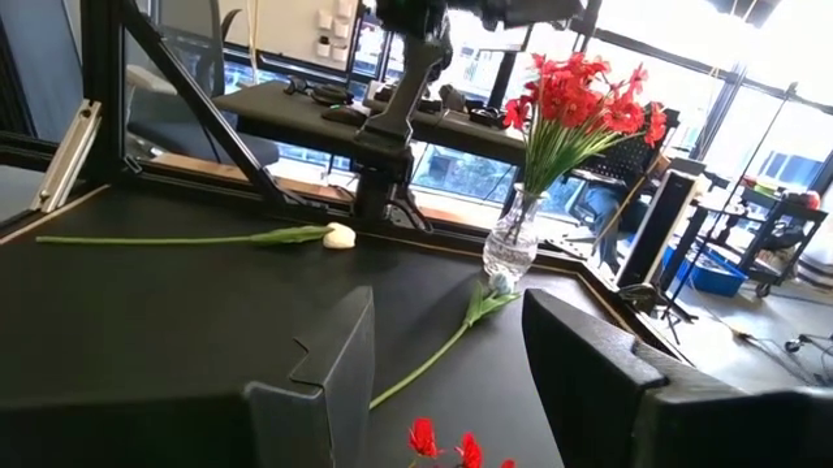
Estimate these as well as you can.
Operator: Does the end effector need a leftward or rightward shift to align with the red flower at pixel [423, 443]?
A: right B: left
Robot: B
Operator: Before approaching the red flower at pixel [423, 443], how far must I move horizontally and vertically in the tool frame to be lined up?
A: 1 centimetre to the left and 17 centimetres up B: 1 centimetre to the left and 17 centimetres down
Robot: B
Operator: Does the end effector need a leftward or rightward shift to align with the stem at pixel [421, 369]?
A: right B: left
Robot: B
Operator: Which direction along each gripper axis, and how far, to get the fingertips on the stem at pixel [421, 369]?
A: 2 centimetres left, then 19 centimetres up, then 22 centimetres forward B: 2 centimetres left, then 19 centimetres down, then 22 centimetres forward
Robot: B
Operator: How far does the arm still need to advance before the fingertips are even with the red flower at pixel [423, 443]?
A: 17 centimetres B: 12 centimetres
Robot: B
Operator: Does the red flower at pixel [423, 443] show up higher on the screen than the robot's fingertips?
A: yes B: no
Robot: B
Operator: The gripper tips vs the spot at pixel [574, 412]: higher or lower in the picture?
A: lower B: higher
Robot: B
